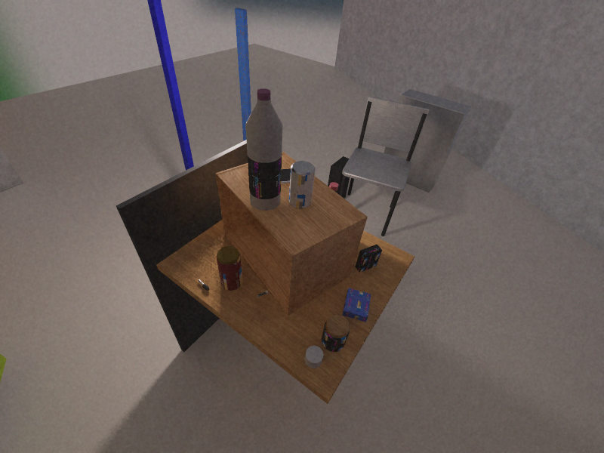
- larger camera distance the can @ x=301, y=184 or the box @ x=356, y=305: the box
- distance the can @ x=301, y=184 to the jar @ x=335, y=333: 40.4 cm
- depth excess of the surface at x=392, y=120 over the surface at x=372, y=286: 111.2 cm
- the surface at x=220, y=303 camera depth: 94.4 cm
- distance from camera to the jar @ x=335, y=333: 79.7 cm
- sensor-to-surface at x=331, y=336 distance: 80.8 cm
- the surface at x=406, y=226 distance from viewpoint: 243.5 cm
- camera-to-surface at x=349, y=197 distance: 265.5 cm
